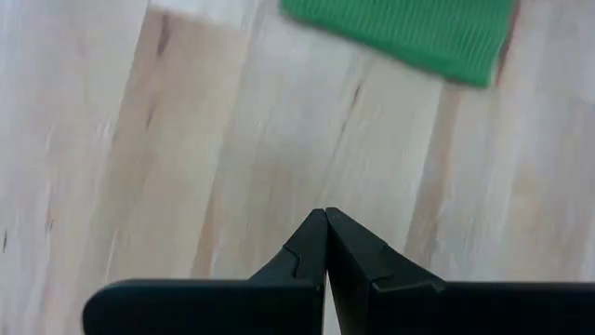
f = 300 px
**Question:** What's the 3D distance the point at (285, 148) to the point at (522, 113) in centimetres? Round it. Write numbers in words.
**Answer:** eleven centimetres

**Question:** How far into the scene is the point at (522, 113), counting from the camera in centimetres? Round it. Write numbers in words.
**Answer:** fourteen centimetres

**Question:** how far the point at (14, 132) from the point at (229, 167)
In centimetres, please. Round it. Write numbers in words.
**Answer:** eight centimetres

**Question:** In this picture, how far from the camera is the point at (285, 148) in centimetres? Round it. Write numbers in words.
**Answer:** thirteen centimetres

**Question:** Give me the range from the camera to the point at (229, 167). In centimetres, please. Round it. Write numbers in words.
**Answer:** thirteen centimetres

